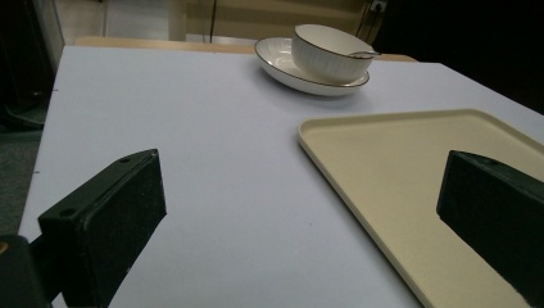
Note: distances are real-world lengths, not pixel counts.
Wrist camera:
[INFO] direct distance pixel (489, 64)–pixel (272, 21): 1084 mm
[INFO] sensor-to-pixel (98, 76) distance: 319 mm
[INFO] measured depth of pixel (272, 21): 1609 mm
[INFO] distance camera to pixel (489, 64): 1060 mm
